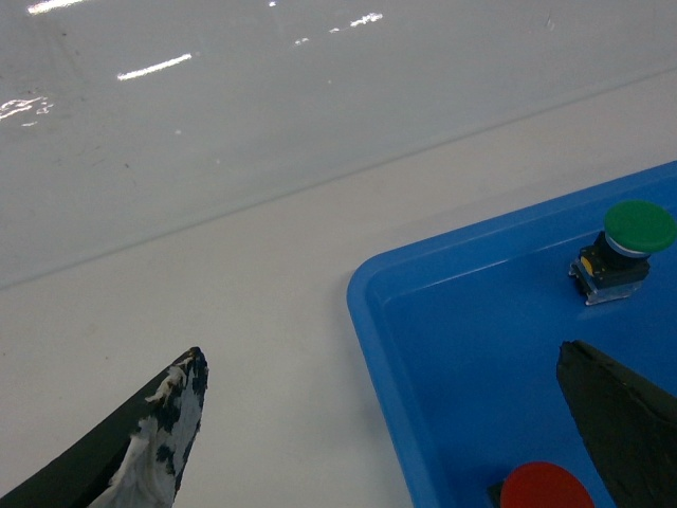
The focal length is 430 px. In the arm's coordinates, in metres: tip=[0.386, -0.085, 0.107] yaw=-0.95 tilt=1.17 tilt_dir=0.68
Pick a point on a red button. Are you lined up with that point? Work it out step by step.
Red button: pixel (540, 484)
Going straight down, the gripper lands at: (408, 482)
Gap right in the image ≈ 0.058 m
Gap up in the image ≈ -0.010 m
Image right, in the arm's axes = (cos(yaw), sin(yaw)) = (cos(-0.95), sin(-0.95)) = (0.582, -0.813)
Image up, in the arm's axes = (-sin(yaw), cos(yaw)) = (0.813, 0.582)
Move = gap right × image right + gap up × image up = 0.058 × (0.582, -0.813) + (-0.010) × (0.813, 0.582) = (0.026, -0.053) m
Target = tip + move = (0.386, -0.085) + (0.026, -0.053) = (0.412, -0.138) m
Distance to move = √(0.026² + (-0.053)²) = 0.059 m
Lined up (within 0.02 m)? 0.059 ≥ 0.02, so no
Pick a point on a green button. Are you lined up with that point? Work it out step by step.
Green button: pixel (638, 224)
Going straight down, the gripper lands at: (408, 482)
Gap right in the image ≈ 0.150 m
Gap up in the image ≈ 0.125 m
Image right, in the arm's axes = (cos(yaw), sin(yaw)) = (cos(-0.95), sin(-0.95)) = (0.582, -0.813)
Image up, in the arm's axes = (-sin(yaw), cos(yaw)) = (0.813, 0.582)
Move = gap right × image right + gap up × image up = 0.150 × (0.582, -0.813) + 0.125 × (0.813, 0.582) = (0.189, -0.049) m
Target = tip + move = (0.386, -0.085) + (0.189, -0.049) = (0.575, -0.134) m
Distance to move = √(0.189² + (-0.049)²) = 0.195 m
Lined up (within 0.02 m)? 0.195 ≥ 0.02, so no
